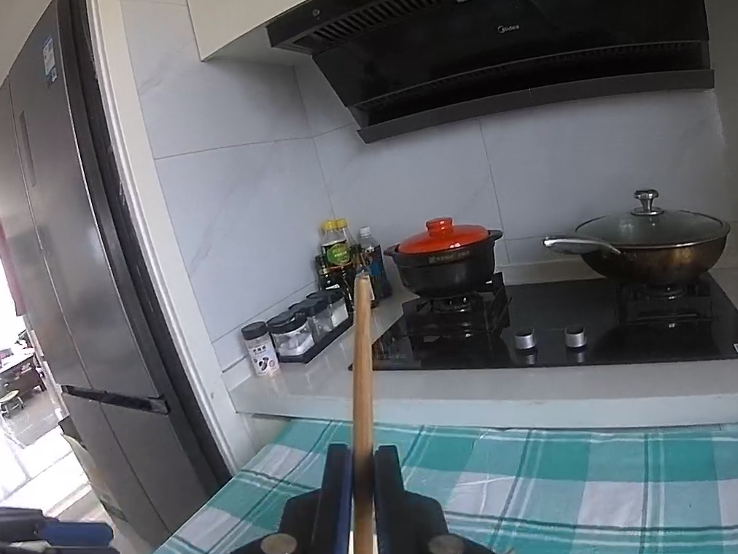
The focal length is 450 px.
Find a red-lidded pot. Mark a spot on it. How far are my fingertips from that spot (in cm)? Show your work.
Where the fingertips would meet: pixel (362, 461), depth ≈ 12.9 cm
Red-lidded pot: pixel (446, 259), depth ≈ 82.9 cm
Ahead = object depth - fingertip depth = 82.9 - 12.9 = 70.0 cm
Right of the fingertips ≈ 16.5 cm
Down from the fingertips ≈ -18.4 cm
Distance = √(ahead² + right² + down²) = √(70.0² + 16.5² + (-18.4)²) = 74.2 cm
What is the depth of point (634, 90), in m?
0.719
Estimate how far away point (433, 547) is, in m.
0.079
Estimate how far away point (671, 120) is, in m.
0.757
